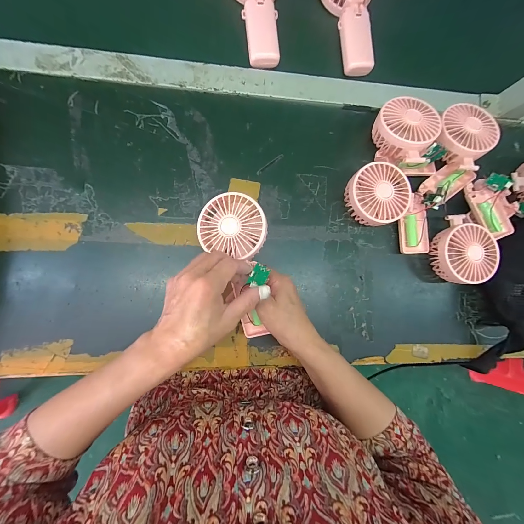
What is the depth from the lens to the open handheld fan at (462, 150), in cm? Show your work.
Edges: (472, 104), (438, 205)
Physical span across the view ~ 16.2 cm
Span in the image = sqrt((472 - 438)**2 + (205 - 104)**2) = 107 px
Focal length ~ 240 px
Distance = focal length * physical span / span in the image = 240 * 16.2 / 107 = 36.3 cm
